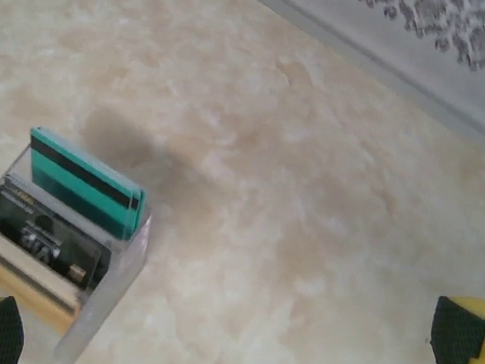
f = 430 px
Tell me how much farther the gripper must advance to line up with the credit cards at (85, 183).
179 mm
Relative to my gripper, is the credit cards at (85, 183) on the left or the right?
Left
